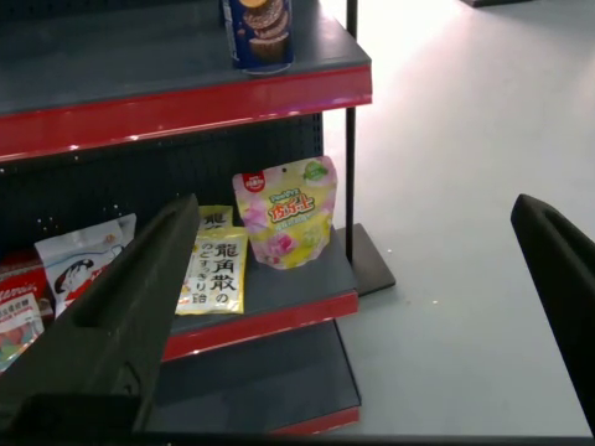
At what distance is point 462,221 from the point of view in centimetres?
154.5

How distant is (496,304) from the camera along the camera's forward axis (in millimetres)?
1285

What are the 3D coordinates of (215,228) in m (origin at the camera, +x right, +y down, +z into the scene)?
(-0.161, 0.012, 0.826)

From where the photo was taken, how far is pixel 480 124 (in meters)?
1.971

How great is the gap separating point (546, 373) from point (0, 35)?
4.623 feet

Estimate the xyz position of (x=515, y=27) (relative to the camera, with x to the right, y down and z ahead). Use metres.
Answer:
(1.514, -1.358, 2.744)

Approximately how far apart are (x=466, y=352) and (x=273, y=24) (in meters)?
1.110

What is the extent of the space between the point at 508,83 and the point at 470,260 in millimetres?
1357

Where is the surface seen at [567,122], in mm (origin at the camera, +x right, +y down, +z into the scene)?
(1364, -511, 1979)

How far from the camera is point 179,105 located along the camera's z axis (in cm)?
40.3

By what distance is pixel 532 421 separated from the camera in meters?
1.040

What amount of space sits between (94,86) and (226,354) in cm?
82.8

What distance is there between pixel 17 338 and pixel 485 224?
145.3cm

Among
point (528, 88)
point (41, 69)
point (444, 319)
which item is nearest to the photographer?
point (41, 69)

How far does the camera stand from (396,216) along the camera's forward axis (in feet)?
5.155

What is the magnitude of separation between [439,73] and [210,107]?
223.9cm

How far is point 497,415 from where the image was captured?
3.458 ft

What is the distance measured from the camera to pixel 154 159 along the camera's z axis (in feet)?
2.629

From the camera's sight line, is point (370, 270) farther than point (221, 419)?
Yes

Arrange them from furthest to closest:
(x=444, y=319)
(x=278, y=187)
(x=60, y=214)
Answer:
(x=444, y=319), (x=60, y=214), (x=278, y=187)

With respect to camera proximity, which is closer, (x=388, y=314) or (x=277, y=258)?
(x=277, y=258)

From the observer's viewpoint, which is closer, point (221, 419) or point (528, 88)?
point (221, 419)

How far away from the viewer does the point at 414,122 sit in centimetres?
198.7
